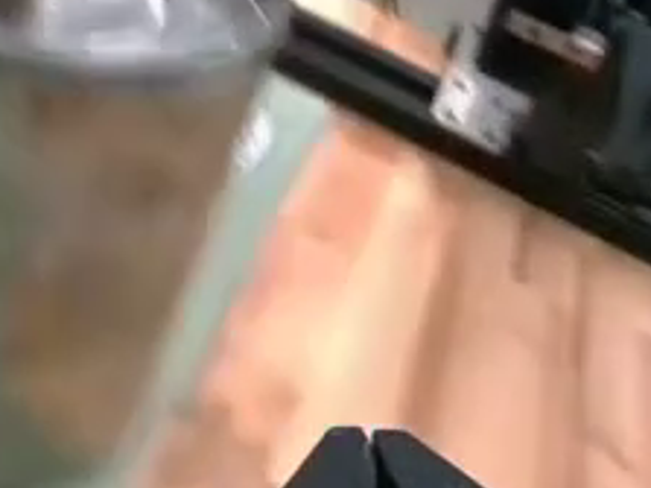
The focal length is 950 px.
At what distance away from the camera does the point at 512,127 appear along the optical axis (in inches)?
20.53

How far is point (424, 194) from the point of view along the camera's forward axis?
26.18 inches

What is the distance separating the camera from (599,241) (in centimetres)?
69.2

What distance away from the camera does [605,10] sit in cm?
47.3

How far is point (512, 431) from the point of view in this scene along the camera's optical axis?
0.501 meters

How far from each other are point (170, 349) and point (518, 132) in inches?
8.70

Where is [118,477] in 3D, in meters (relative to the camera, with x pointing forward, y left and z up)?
(0.386, 0.087, -0.098)

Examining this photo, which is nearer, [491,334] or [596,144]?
[596,144]

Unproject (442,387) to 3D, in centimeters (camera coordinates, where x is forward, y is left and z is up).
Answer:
(51.0, -6.2, -7.8)

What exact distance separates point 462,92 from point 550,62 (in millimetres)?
54

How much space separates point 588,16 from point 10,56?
1.072 feet

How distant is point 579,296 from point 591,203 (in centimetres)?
7.8

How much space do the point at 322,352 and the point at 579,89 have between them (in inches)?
7.32

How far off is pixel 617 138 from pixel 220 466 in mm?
236

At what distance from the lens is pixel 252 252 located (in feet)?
1.782

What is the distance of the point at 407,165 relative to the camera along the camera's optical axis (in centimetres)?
68.7

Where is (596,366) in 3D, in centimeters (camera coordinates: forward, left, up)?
(57.5, -16.3, -7.5)

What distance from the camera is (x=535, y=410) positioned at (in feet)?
1.713

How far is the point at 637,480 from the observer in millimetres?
510
